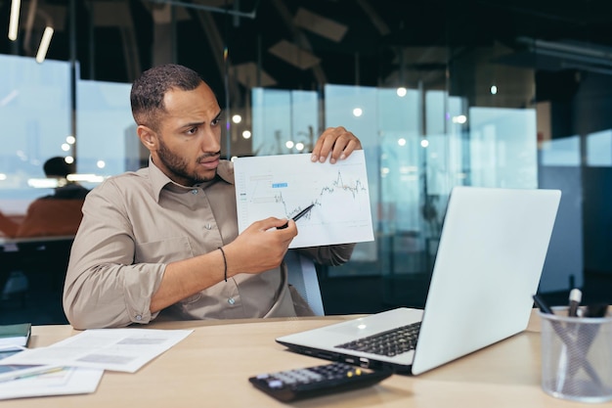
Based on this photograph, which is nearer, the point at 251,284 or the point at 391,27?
the point at 251,284

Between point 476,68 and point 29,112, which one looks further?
point 476,68

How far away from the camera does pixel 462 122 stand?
184 inches

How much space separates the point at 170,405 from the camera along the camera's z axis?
0.77m

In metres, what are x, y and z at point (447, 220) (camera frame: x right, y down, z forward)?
(0.19, 0.02, 0.76)

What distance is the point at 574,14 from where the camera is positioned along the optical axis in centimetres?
470

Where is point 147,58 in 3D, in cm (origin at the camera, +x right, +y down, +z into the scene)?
(-122, -112, 424)

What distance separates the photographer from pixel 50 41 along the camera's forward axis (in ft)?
13.1

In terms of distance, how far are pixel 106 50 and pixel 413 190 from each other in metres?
2.70

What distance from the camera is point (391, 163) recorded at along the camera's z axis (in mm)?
4750

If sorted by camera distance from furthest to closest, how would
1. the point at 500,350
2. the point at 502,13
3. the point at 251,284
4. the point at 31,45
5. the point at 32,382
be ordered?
the point at 502,13
the point at 31,45
the point at 251,284
the point at 500,350
the point at 32,382

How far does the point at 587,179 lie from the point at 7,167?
459cm

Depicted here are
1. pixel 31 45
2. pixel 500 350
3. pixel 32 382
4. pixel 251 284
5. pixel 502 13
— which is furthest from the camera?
pixel 502 13

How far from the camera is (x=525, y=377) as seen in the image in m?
0.88

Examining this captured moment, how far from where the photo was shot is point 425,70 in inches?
186

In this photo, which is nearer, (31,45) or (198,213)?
(198,213)

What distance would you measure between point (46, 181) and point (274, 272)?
290 centimetres

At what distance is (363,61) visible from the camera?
4.78m

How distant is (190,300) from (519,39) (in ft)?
13.6

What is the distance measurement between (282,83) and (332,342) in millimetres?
3844

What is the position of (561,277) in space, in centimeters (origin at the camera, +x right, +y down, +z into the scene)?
(221, 63, 479)

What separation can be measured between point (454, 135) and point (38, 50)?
3.29 m

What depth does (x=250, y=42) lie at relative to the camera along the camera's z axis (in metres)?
4.53
